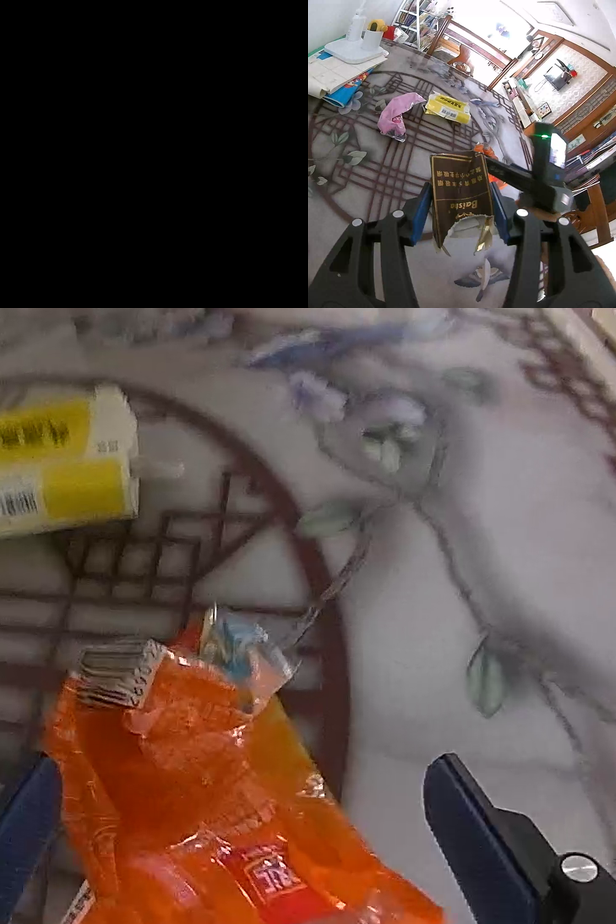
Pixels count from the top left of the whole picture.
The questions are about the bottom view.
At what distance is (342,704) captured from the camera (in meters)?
0.183

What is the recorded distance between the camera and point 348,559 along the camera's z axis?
218 mm

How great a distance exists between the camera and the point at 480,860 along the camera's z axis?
0.276 ft

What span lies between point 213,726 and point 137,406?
0.733ft

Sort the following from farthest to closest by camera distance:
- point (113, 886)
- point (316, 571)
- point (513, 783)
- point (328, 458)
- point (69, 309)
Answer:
point (69, 309) → point (328, 458) → point (316, 571) → point (513, 783) → point (113, 886)

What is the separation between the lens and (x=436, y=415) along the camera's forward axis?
0.287 m

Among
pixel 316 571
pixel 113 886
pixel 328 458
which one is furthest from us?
pixel 328 458

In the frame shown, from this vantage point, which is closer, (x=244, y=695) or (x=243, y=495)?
(x=244, y=695)

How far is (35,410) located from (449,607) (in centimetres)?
19.2

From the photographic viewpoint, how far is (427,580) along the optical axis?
21.7cm

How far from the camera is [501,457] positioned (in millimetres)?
271

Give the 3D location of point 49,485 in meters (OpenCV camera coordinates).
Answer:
(-0.101, -0.053, 0.183)

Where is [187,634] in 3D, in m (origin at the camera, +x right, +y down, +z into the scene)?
(-0.045, 0.007, 0.190)

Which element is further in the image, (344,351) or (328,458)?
(344,351)

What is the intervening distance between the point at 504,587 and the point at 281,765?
0.144 m

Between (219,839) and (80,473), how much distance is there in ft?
0.484

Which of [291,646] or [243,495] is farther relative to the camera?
[243,495]

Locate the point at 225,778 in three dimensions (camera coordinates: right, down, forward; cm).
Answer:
(-1.8, 3.7, 11.3)

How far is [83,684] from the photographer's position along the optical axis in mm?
115

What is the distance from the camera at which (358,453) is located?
0.848 ft

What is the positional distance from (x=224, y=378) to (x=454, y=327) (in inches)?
8.30

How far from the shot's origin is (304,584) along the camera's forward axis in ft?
0.688

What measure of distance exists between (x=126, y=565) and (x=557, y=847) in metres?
0.203
